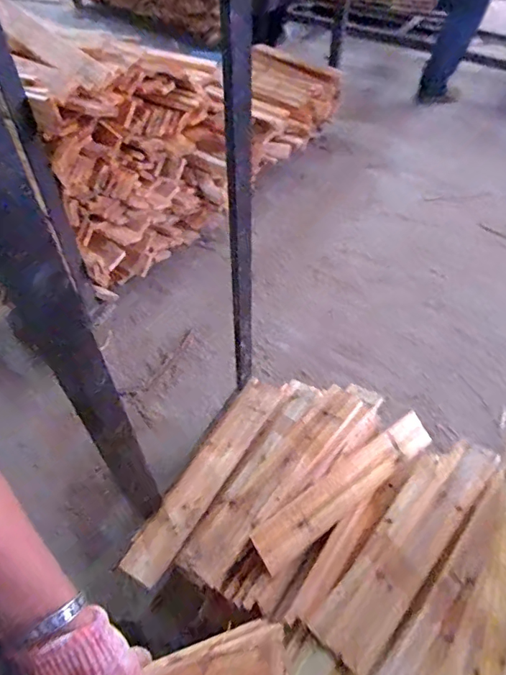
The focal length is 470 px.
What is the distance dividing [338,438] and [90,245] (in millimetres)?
963

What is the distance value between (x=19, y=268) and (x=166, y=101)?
86.1 cm

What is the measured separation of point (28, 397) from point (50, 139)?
0.966m

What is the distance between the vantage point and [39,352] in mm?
1742

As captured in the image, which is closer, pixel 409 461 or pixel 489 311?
pixel 409 461

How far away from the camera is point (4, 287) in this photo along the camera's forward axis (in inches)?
69.97

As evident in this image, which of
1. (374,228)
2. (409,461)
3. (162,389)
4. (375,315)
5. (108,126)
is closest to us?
(409,461)

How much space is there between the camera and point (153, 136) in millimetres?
1420

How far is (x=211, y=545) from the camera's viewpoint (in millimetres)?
908

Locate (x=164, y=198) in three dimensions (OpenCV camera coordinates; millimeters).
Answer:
(-311, -492, 1650)

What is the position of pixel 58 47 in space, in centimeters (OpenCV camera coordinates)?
(-55.5, -83.0, 133.7)

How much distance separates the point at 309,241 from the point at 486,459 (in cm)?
147.4

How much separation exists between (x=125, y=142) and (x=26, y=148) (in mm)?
301

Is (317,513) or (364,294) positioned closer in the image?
(317,513)

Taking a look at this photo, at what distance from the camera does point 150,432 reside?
1.563 metres

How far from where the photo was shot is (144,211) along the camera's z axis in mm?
1538

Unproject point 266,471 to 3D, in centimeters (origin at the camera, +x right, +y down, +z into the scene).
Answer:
(2.9, 29.1, 100.8)

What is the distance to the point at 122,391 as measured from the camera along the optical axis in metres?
1.610

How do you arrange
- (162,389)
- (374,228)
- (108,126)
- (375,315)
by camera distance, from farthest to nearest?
(374,228) → (375,315) → (162,389) → (108,126)

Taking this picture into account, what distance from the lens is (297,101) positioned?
7.642ft

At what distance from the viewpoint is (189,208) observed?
1760mm

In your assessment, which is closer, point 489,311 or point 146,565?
point 146,565

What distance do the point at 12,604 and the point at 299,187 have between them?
219.5 centimetres
